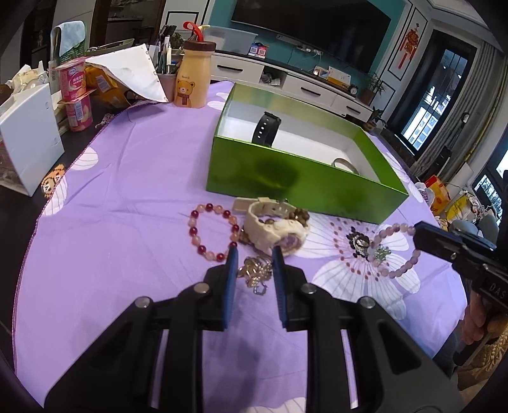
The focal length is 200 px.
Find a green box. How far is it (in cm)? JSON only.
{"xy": [242, 168], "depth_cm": 19.3}
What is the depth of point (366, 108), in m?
1.879
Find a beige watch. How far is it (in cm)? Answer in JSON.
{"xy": [286, 233], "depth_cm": 16.5}
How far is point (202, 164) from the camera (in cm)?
24.7
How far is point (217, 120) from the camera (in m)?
0.335
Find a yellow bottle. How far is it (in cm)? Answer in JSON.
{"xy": [193, 79], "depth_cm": 30.1}
